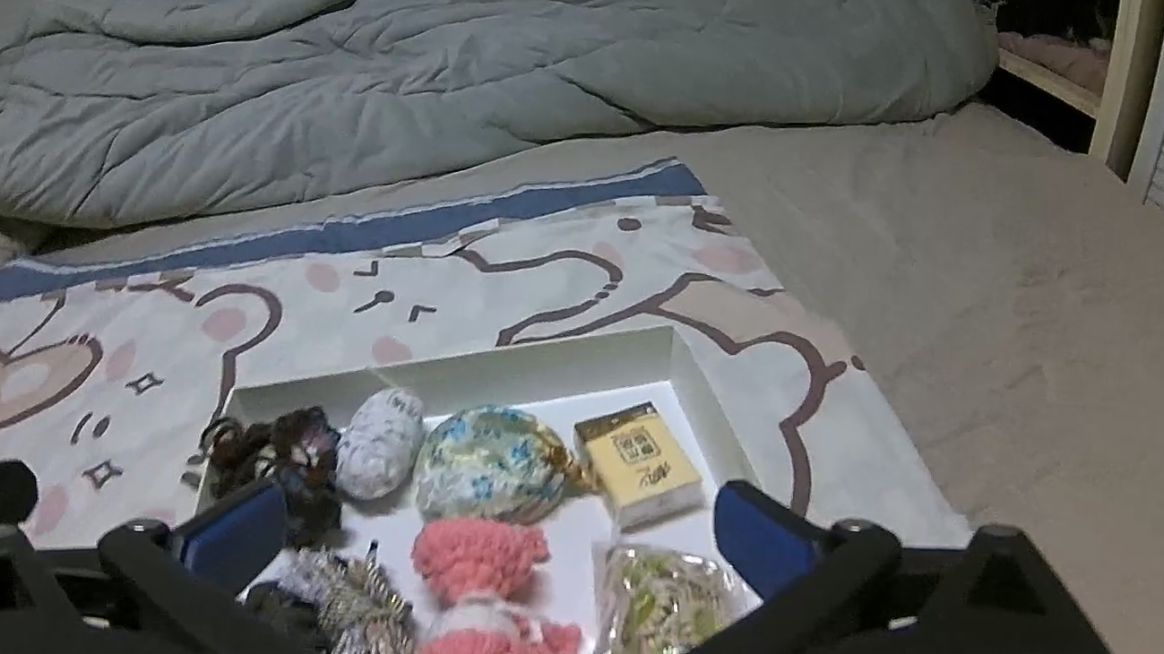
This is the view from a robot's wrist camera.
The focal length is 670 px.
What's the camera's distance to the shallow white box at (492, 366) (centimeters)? 45.2 cm
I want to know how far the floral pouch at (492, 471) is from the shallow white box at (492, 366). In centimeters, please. 9.3 cm
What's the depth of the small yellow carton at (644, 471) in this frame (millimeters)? 373 mm
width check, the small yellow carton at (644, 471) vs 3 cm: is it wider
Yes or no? yes
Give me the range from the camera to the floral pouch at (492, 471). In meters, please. 0.378 m
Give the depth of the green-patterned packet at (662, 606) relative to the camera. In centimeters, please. 29.5 cm
